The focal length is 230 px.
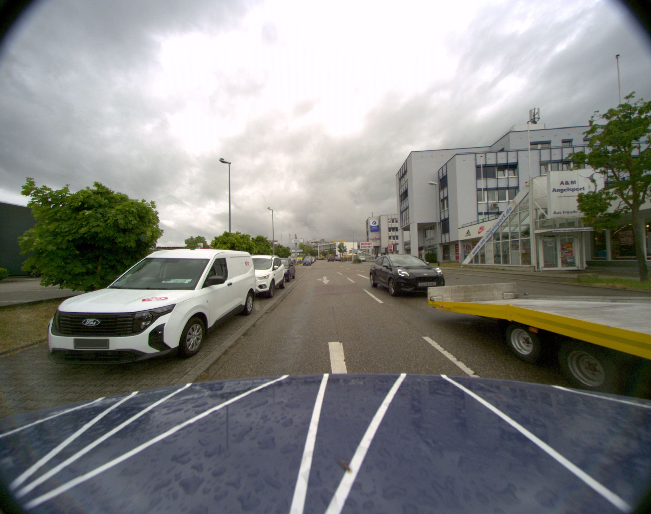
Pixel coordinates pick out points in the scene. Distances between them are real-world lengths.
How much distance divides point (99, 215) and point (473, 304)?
29.2 ft

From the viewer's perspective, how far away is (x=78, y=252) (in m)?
5.55

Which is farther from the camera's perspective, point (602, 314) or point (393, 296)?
point (393, 296)

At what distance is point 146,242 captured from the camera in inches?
230

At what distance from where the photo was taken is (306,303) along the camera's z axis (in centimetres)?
844

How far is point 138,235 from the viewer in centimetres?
569

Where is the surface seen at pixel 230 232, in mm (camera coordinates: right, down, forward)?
(-6149, -1752, 14586)

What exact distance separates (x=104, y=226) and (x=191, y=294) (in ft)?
11.0

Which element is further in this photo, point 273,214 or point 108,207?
point 273,214

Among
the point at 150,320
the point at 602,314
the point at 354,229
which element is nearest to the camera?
the point at 150,320

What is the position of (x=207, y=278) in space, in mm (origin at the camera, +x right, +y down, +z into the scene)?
(-2297, 367, 4404)

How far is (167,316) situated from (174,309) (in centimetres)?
18

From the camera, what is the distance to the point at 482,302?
17.7ft

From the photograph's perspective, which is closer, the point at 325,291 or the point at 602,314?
the point at 602,314

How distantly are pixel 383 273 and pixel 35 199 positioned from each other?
9955 mm

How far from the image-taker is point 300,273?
76.8 ft

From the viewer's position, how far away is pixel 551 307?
4.64 m

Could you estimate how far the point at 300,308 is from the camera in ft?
25.2

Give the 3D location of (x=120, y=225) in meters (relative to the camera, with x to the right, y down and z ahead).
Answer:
(-4.82, -0.80, 5.35)

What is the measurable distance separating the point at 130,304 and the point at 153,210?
4728 mm

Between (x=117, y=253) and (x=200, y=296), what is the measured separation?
3570 millimetres

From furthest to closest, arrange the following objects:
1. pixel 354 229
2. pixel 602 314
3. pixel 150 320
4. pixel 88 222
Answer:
pixel 354 229 > pixel 88 222 > pixel 602 314 > pixel 150 320

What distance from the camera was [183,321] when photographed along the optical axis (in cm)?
340
